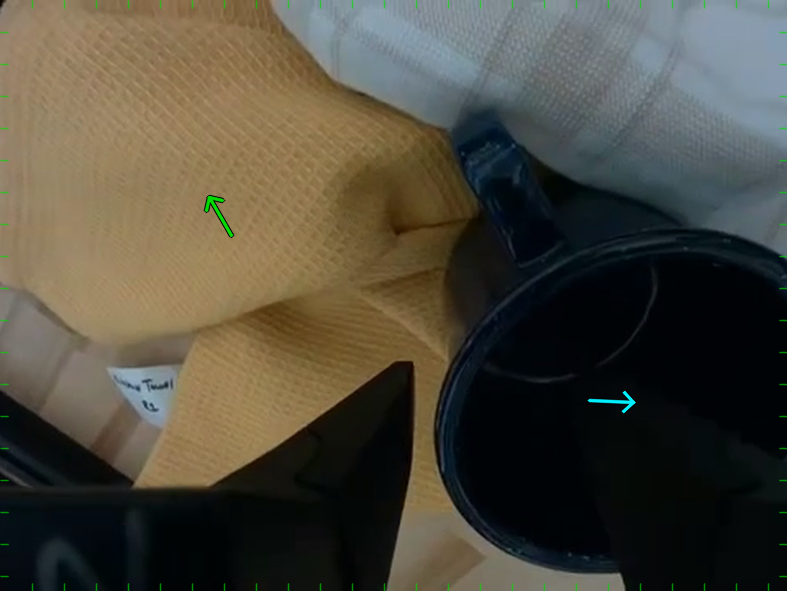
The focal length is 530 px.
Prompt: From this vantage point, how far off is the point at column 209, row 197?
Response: Around 6.7 inches

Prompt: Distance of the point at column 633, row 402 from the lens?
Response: Around 3.3 inches

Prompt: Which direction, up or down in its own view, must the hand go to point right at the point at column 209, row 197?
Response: Up

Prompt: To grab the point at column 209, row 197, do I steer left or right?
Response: Left

